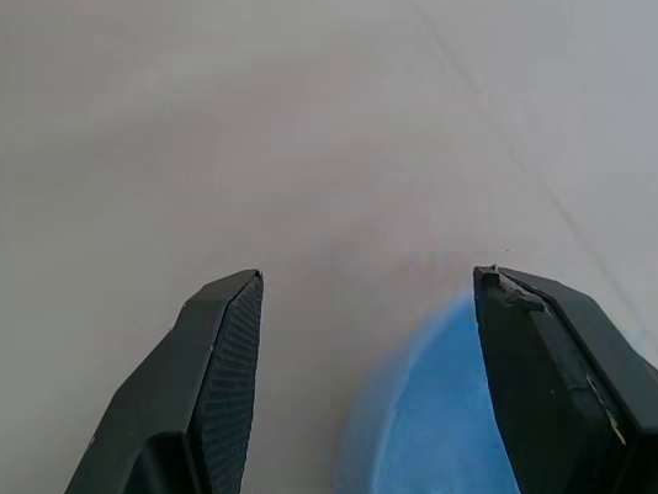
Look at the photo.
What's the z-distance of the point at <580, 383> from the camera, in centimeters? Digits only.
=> 6.4
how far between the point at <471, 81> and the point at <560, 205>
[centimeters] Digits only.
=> 8.7
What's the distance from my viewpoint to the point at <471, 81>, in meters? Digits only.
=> 0.277
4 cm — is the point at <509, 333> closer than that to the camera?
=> No
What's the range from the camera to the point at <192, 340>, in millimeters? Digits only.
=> 71
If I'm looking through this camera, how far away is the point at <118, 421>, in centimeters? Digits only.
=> 6.1
